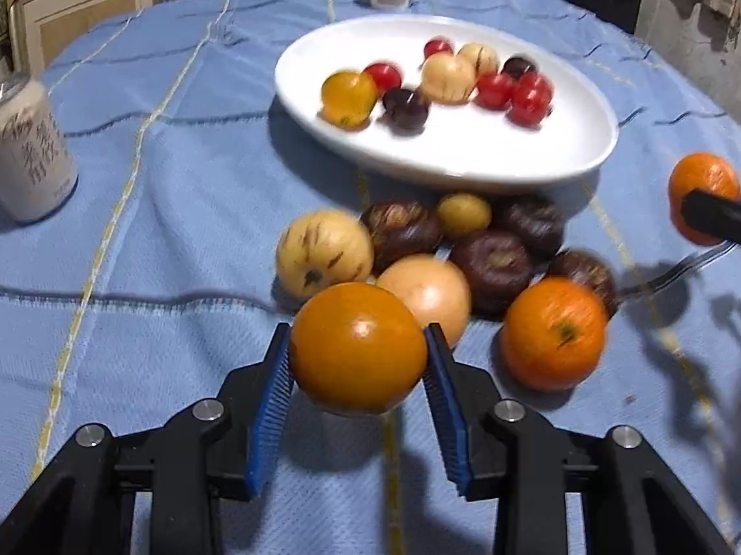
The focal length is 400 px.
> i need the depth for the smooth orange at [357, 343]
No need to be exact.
9 centimeters, roughly.
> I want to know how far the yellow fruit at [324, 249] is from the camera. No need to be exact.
Estimated at 16 centimeters.
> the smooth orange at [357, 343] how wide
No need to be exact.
Best guess: 4 centimeters.
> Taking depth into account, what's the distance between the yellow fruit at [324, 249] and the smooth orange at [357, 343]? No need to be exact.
About 7 centimeters apart.
